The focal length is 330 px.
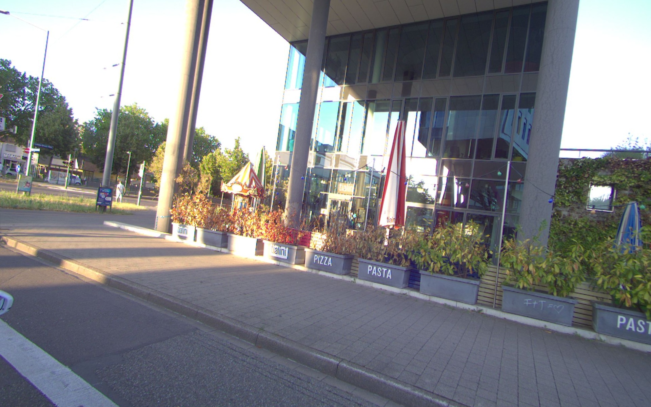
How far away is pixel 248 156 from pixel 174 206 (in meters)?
20.7

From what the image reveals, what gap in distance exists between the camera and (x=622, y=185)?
50.8 ft

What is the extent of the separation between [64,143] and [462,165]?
190ft

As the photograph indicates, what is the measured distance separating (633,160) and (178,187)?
19690 millimetres

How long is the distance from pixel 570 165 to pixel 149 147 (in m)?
67.1

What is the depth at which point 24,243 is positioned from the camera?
698 cm

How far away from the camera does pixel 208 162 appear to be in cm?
4592

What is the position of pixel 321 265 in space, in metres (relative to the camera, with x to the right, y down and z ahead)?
(-0.12, 1.12, 7.36)

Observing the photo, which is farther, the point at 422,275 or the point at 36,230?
the point at 36,230

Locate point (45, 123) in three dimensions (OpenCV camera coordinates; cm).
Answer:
(-4101, -1254, 4880)

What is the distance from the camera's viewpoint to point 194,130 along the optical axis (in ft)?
45.2

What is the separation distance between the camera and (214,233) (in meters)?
9.02

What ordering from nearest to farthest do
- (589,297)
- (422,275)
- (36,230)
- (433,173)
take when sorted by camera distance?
1. (589,297)
2. (422,275)
3. (36,230)
4. (433,173)

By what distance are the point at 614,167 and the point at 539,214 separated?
1246cm

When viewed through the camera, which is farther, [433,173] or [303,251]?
[433,173]

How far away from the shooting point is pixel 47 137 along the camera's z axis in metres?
47.1

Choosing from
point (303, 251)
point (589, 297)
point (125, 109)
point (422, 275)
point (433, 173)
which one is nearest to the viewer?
point (589, 297)

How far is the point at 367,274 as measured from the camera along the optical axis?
22.3 ft

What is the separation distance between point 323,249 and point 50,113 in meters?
65.8

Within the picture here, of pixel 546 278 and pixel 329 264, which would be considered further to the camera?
pixel 329 264

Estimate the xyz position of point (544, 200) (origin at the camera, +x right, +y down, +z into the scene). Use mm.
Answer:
(4715, -260, 7269)

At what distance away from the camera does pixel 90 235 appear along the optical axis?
900 cm

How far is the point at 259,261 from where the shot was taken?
27.0 ft
